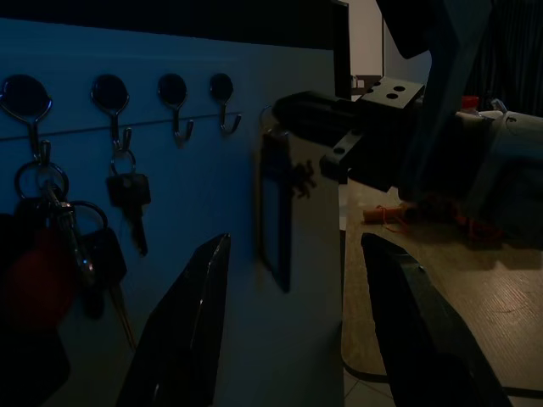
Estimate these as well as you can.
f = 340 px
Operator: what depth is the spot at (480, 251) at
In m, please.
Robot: 0.585 m
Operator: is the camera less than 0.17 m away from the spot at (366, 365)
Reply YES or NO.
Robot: NO
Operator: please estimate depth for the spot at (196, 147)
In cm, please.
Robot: 23.2 cm
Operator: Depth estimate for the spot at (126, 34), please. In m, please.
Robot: 0.188 m
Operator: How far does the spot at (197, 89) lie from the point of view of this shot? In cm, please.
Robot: 22.8 cm
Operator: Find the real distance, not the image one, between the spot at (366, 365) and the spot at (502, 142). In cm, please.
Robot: 28.9 cm
